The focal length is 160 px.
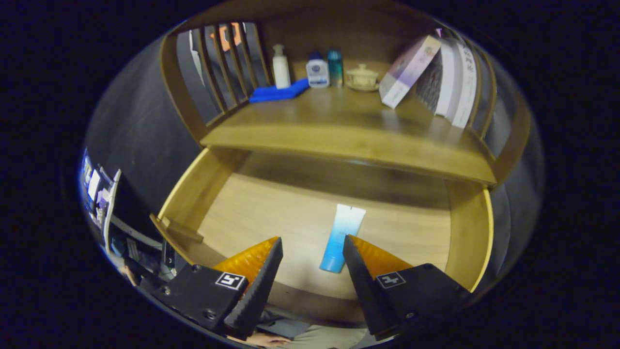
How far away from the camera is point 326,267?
0.176m

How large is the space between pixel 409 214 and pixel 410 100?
30.1 centimetres

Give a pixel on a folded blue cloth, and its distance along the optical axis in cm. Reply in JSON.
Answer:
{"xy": [278, 92], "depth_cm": 32.8}

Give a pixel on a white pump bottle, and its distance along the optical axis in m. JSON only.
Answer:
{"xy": [280, 67], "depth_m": 0.326}

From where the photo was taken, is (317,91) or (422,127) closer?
(422,127)

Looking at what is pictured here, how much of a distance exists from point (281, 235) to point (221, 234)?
0.120 m

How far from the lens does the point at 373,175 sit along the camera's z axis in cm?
28.7

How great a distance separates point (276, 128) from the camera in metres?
0.233

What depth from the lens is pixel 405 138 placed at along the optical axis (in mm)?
181

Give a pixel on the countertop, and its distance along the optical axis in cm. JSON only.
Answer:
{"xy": [339, 121], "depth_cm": 22.5}

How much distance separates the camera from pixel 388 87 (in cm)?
23.4

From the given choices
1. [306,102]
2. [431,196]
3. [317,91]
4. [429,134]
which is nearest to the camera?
[429,134]

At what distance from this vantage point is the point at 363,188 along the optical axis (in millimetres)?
269

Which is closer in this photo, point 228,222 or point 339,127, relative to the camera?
point 339,127

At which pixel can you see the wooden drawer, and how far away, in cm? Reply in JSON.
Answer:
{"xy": [218, 194], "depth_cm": 29.5}

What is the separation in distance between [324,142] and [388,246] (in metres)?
0.194

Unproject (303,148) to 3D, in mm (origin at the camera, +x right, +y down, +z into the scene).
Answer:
(-13, -39, 188)

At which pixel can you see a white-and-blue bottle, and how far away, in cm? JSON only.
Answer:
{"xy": [317, 71], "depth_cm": 32.4}

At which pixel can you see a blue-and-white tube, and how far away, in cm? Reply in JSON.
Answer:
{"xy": [340, 238], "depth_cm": 20.3}

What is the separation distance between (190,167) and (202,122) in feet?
0.354

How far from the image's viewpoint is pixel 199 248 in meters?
0.172

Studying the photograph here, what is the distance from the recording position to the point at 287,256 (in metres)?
0.202

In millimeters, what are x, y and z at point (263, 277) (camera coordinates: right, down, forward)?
(-32, 73, 74)
